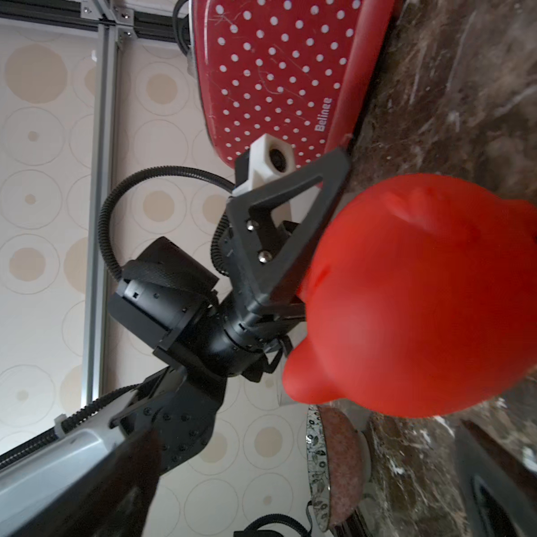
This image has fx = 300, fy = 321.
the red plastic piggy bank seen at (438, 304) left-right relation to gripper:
Right.
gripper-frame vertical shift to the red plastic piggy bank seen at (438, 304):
Up by 0.034 metres.
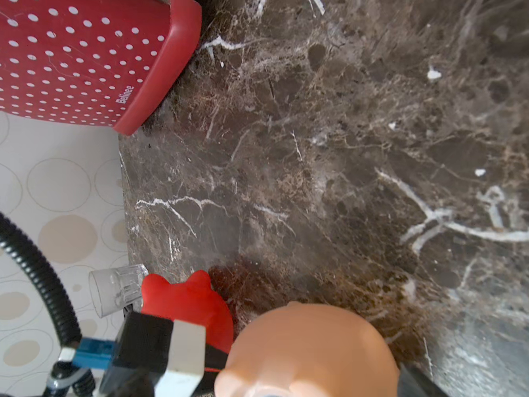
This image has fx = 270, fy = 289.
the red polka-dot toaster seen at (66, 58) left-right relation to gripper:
Left.
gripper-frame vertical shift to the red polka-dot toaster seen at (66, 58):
Up by 0.112 metres.
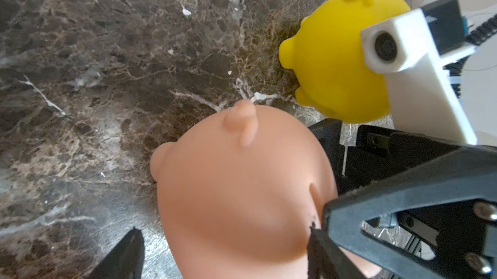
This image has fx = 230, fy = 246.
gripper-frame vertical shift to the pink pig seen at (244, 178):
Up by 0.016 metres.
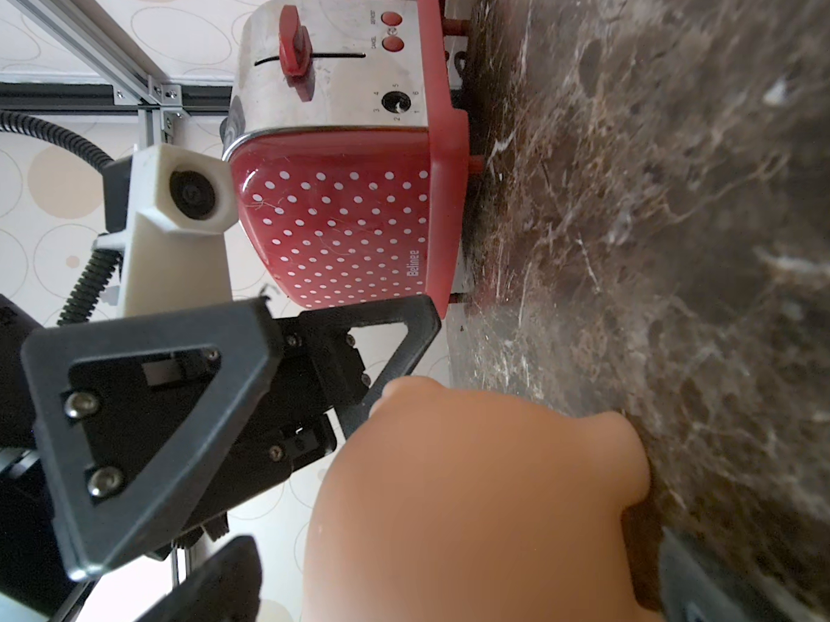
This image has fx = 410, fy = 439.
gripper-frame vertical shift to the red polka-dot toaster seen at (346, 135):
Up by 0.069 metres.
